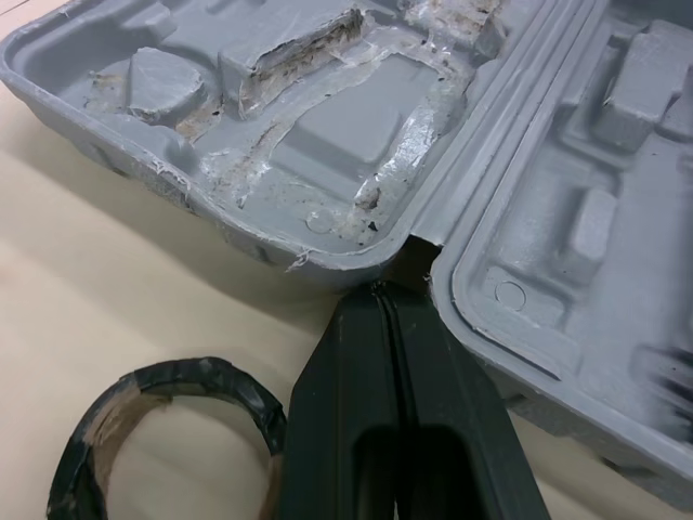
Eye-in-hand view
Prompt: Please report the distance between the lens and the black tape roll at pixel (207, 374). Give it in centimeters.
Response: 8.8

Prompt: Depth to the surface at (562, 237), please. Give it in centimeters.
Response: 10.3

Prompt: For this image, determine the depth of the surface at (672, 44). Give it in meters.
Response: 0.143

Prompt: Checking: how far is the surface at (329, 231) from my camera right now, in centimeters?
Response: 10.5

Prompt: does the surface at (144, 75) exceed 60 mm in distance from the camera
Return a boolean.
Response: true

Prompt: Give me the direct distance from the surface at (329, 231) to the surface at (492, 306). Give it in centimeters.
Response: 4.2

